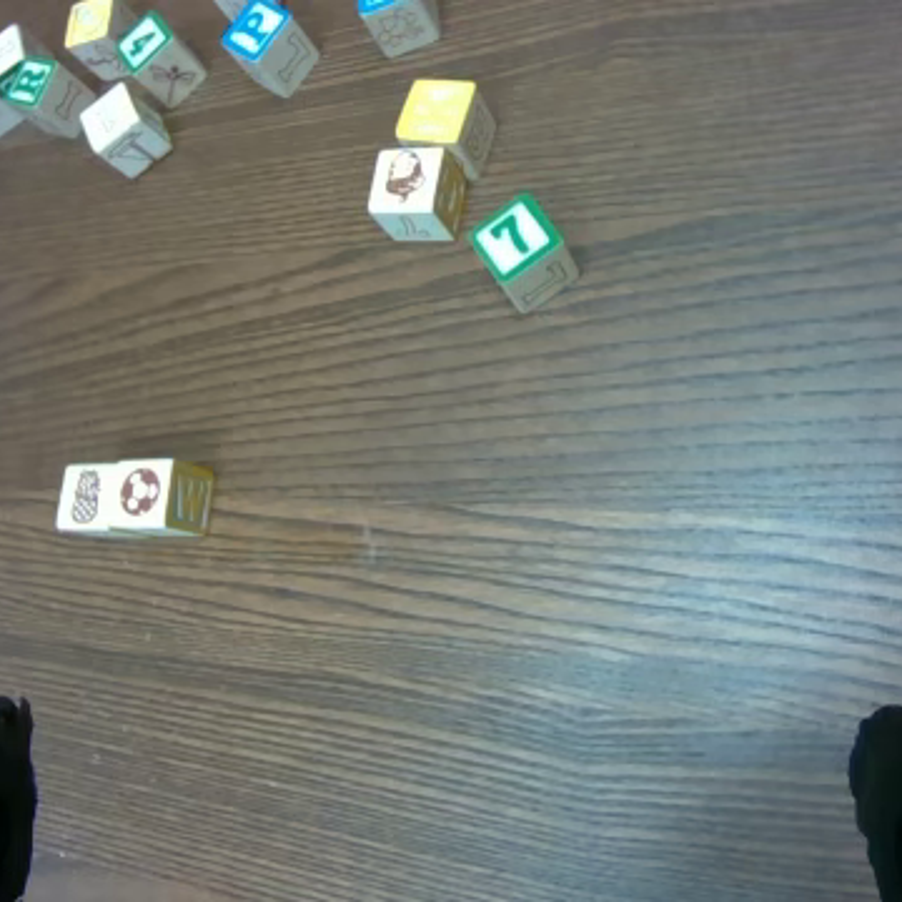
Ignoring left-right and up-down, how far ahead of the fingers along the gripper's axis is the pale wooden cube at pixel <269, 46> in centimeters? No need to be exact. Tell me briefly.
Roughly 36 cm ahead of the tips.

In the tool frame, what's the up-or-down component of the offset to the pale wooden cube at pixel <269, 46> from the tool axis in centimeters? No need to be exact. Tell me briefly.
Move 9 cm up.

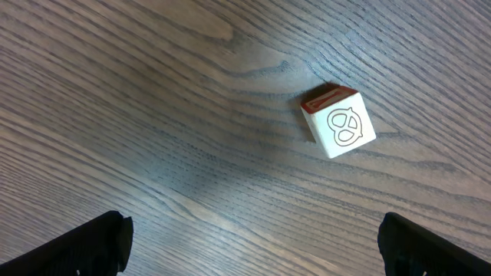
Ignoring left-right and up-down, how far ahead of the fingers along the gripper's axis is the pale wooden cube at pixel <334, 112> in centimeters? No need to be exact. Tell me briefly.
Roughly 6 cm ahead of the tips.

